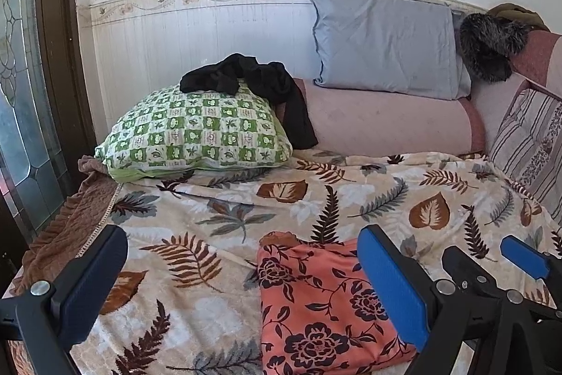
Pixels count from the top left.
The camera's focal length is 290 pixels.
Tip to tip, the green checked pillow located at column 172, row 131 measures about 487 mm.
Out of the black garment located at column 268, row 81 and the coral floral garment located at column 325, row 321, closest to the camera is the coral floral garment.
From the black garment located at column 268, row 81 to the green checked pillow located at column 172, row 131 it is 341 mm.
